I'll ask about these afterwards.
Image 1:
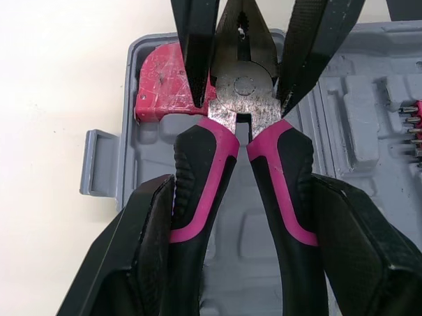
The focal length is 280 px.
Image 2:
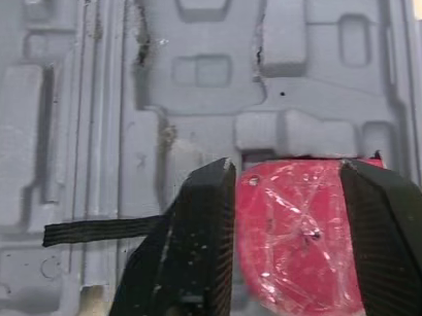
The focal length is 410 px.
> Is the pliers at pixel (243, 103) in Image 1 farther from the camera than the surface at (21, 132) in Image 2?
no
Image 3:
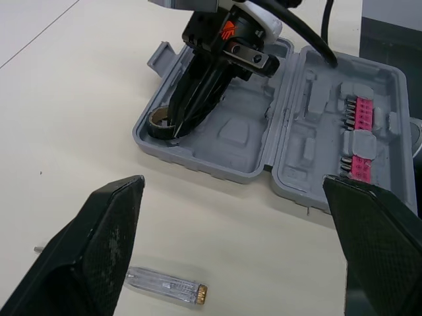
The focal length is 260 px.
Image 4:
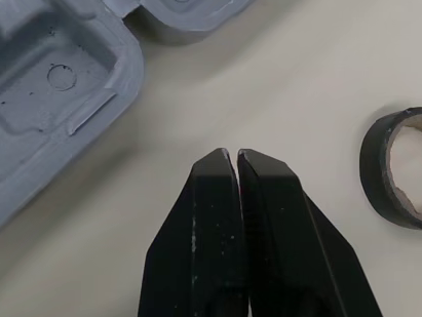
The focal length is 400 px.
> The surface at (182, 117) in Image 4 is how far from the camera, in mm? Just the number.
127
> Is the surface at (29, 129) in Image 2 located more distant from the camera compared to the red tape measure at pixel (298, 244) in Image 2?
yes
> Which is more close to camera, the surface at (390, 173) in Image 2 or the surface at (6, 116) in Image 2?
surface at (390, 173) in Image 2
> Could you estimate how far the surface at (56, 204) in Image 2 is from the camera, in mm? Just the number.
155
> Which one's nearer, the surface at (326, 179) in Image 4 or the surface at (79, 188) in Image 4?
surface at (79, 188) in Image 4
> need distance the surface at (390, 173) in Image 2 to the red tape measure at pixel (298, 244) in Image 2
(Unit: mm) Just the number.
59
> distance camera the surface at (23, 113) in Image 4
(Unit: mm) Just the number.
109
